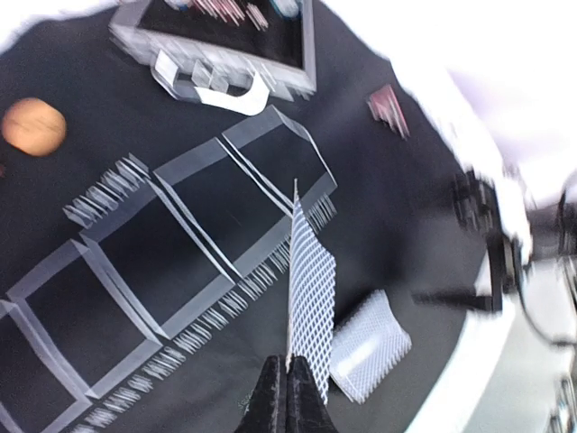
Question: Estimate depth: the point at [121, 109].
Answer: 24.2 centimeters

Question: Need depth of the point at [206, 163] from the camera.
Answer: 26.3 centimeters

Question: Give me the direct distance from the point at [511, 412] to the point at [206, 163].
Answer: 60.9 centimeters

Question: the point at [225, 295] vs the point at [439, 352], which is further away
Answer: the point at [439, 352]

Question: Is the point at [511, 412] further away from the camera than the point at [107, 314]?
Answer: yes

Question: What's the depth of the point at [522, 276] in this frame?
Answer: 20.0 centimeters

